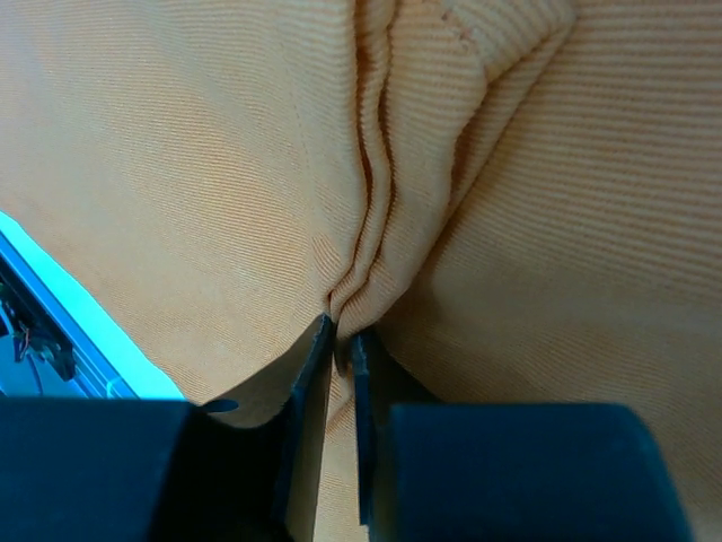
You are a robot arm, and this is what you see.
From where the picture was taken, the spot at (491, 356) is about 4.5 inches away.
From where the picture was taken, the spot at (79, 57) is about 6.9 inches away.
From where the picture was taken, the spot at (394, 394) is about 3.3 inches away.
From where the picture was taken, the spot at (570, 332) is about 3.9 inches away.
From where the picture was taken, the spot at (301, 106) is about 4.3 inches away.
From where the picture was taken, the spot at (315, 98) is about 4.0 inches away.
